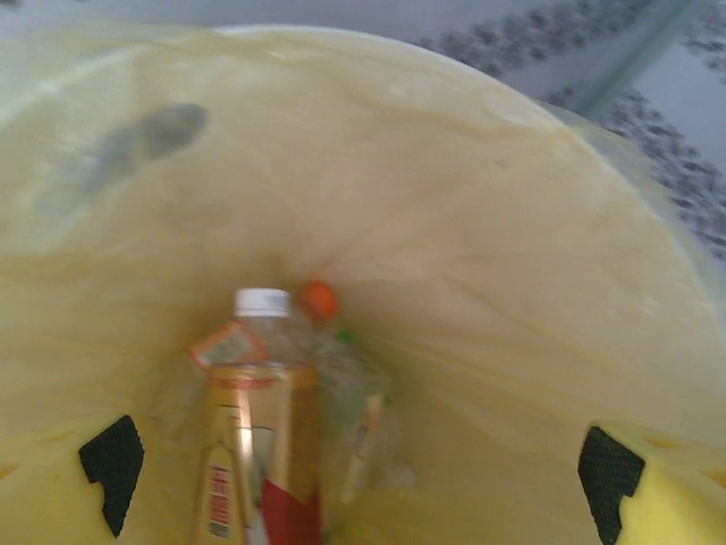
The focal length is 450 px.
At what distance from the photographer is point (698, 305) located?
16.2cm

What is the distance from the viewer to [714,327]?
0.517ft

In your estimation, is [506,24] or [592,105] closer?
[506,24]

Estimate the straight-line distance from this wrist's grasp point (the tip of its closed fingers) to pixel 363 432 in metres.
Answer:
0.22

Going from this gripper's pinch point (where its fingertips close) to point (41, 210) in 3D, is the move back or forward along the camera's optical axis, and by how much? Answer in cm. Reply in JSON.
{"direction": "forward", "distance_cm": 5.8}

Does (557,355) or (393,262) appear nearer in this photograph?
(557,355)

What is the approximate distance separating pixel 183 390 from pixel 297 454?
0.09 meters

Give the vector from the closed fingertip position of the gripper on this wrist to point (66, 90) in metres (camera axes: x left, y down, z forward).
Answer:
(0.090, -0.092, 0.043)

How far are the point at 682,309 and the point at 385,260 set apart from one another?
159 millimetres

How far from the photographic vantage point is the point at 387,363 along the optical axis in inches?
13.60

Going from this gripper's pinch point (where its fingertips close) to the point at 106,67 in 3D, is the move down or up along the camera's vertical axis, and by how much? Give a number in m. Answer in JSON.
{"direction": "up", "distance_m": 0.102}

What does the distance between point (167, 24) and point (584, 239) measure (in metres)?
0.20

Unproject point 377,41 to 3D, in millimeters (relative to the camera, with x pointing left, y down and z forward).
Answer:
(-9, -95, 179)

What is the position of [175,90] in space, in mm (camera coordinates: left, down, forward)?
(68, -70, 166)

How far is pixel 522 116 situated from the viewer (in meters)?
0.19

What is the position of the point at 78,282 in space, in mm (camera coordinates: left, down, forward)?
(117, 3, 187)

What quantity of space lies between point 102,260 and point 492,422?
23.0 centimetres

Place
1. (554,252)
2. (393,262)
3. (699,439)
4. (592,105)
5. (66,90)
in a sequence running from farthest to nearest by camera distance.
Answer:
(592,105) > (393,262) > (554,252) > (699,439) > (66,90)

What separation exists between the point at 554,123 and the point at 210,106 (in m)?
0.14

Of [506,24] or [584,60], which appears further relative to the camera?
[584,60]

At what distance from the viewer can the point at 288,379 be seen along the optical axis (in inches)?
9.92

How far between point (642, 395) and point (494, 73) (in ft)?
0.98

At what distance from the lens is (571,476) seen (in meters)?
0.21

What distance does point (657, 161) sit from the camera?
21.88 inches

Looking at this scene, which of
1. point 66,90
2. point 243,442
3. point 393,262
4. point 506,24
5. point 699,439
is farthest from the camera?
point 506,24

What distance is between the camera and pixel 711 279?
16.6 centimetres

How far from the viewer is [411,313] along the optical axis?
0.993ft
